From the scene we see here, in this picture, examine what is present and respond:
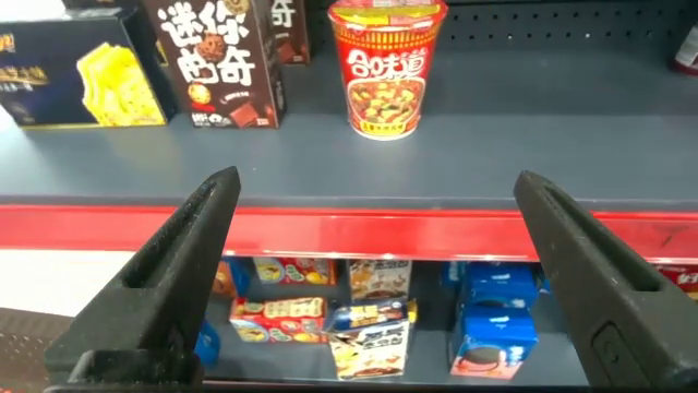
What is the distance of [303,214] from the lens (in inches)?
10.69

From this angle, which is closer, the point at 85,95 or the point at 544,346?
the point at 85,95

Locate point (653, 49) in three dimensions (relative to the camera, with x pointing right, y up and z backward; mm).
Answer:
(386, 195, -460)

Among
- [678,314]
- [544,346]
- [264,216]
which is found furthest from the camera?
[544,346]

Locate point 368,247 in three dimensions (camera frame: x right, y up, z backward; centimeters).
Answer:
(1.3, -3.4, -27.7)

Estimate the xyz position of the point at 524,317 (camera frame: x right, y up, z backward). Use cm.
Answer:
(23.9, -15.9, -50.0)

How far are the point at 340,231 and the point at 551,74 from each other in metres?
0.329

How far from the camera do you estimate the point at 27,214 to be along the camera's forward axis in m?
0.285

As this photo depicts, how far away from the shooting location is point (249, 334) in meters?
0.582

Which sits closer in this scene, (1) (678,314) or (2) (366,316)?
(1) (678,314)

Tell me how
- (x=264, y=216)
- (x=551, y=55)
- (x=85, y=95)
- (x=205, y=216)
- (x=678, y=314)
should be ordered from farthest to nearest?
(x=551, y=55) → (x=85, y=95) → (x=264, y=216) → (x=205, y=216) → (x=678, y=314)

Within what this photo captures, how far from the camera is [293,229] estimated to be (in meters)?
0.275

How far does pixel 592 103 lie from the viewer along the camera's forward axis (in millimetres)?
372

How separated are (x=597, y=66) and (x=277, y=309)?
54.1 cm

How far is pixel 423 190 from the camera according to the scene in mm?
277

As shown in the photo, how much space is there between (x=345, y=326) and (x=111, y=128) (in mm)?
352

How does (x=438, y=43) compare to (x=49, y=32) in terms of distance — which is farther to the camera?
(x=438, y=43)

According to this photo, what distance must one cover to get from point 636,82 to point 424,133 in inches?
10.54

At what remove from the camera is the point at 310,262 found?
650mm

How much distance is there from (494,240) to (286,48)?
329mm

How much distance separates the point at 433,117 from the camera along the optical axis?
0.356 metres

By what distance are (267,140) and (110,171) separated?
0.138 metres

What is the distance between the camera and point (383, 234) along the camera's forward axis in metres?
0.272
